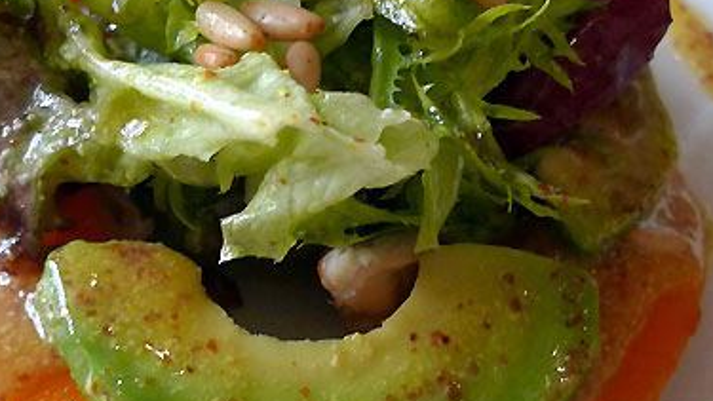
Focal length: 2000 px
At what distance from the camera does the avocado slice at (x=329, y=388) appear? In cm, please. 26.5cm
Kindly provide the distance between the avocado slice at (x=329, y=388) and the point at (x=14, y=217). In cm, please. 5.4cm
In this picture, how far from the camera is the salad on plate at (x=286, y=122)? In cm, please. 26.7cm
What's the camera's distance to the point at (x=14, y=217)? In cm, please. 28.7cm
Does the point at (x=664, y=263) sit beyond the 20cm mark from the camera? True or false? true
